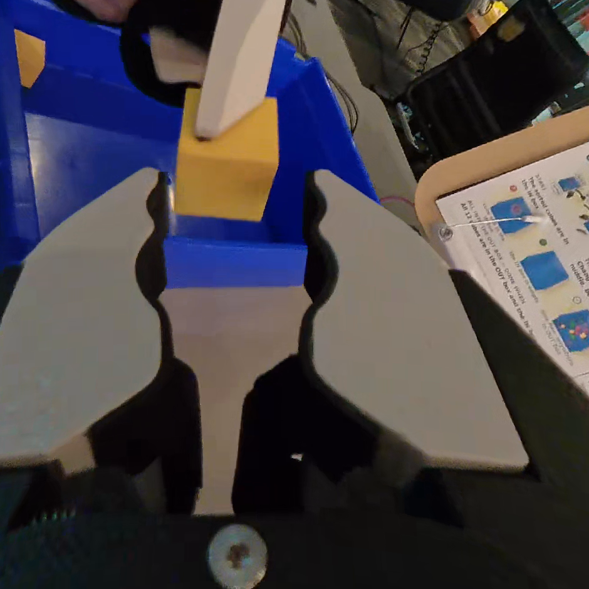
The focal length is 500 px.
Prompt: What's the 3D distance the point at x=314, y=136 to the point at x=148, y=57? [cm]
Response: 31.6 cm

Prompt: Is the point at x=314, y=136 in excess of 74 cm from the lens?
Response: no

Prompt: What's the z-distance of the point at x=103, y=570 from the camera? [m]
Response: 0.052 m

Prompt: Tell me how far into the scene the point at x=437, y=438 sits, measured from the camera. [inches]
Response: 2.8 in

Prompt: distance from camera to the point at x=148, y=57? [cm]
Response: 16.7 cm

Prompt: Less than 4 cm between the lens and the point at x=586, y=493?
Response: no

